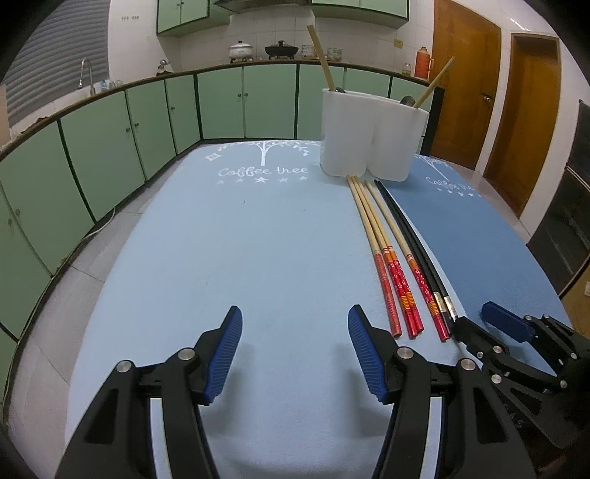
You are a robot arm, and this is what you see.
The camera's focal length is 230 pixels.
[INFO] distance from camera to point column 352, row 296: 16.7 cm
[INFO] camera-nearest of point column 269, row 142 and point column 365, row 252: point column 365, row 252
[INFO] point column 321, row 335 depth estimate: 14.3 cm
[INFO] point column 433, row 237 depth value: 22.3 cm
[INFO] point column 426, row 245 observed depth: 21.2 cm
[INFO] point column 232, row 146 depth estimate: 38.3 cm
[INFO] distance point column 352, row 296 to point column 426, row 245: 11.3 cm
